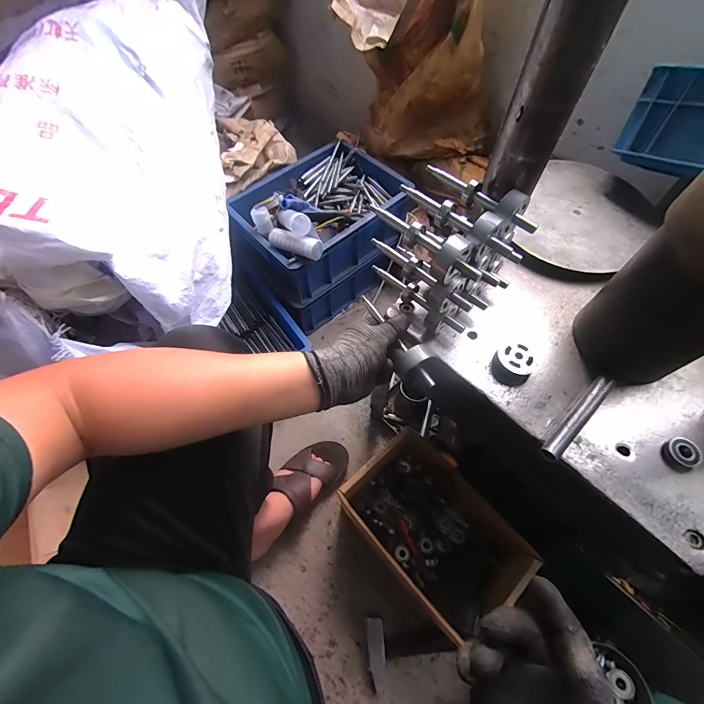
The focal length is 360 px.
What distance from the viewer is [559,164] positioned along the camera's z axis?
25.94 inches

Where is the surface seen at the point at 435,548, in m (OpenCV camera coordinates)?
(0.174, 0.408, 0.740)

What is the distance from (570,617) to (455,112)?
3.586 feet

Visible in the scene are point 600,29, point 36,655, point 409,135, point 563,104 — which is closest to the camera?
point 36,655

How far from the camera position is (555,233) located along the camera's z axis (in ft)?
1.895

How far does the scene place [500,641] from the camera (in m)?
0.258

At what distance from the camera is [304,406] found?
1.275 feet

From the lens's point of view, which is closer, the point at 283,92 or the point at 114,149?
the point at 114,149

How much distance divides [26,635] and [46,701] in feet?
0.119

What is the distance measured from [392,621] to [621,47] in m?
1.284

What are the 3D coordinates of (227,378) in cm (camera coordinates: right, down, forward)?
(-12.3, 2.6, 35.2)

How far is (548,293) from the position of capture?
542mm

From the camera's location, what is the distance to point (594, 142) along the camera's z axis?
871mm

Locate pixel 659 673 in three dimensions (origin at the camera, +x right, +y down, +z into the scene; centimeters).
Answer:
(49.0, 51.2, 56.8)

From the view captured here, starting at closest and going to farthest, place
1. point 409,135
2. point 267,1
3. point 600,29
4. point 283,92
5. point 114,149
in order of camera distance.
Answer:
1. point 600,29
2. point 114,149
3. point 409,135
4. point 267,1
5. point 283,92

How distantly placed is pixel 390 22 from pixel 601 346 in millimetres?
936

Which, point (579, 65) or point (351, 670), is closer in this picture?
point (579, 65)

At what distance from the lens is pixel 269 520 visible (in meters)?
0.697

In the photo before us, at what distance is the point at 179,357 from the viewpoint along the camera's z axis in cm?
35.8

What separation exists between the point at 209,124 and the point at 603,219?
837 millimetres

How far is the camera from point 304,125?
1.567 meters

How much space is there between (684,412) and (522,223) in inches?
12.55

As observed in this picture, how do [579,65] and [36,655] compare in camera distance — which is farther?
[579,65]
